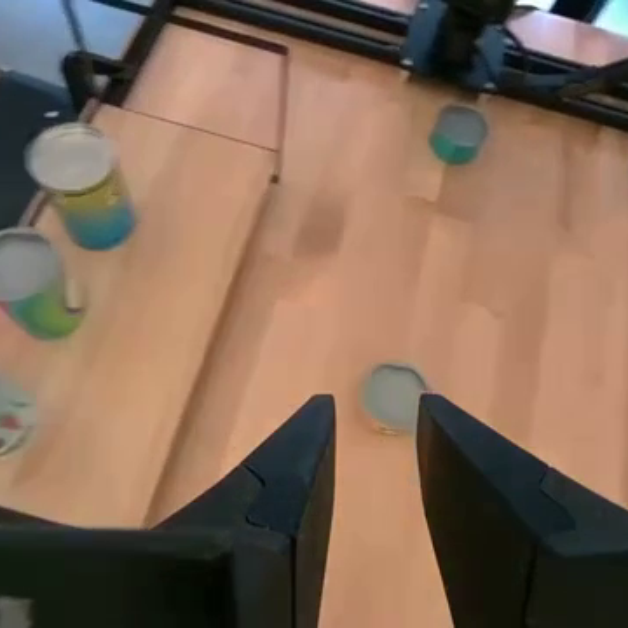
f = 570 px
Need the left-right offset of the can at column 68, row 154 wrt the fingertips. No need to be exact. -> Laterally, the can at column 68, row 154 lies away from the gripper tips by 22 cm left.
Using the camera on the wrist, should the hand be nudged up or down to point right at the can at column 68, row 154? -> Pointing the TCP at the can at column 68, row 154 means moving it in the image up.
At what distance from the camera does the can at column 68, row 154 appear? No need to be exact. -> From the viewpoint of this photo, the can at column 68, row 154 is 46 cm away.
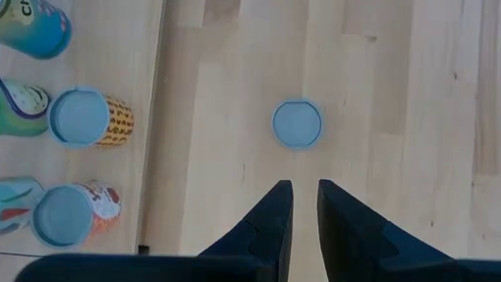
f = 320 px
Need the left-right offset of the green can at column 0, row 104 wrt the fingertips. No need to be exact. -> Laterally, the green can at column 0, row 104 lies away from the gripper tips by 28 cm left.
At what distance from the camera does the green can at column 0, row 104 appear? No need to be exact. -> From the viewpoint of this photo, the green can at column 0, row 104 is 31 cm away.
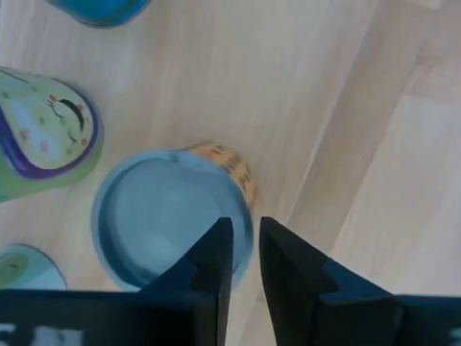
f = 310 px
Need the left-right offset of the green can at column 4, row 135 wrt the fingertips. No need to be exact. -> Laterally, the green can at column 4, row 135 lies away from the gripper tips by 9 cm left.
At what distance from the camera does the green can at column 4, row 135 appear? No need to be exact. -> From the viewpoint of this photo, the green can at column 4, row 135 is 12 cm away.
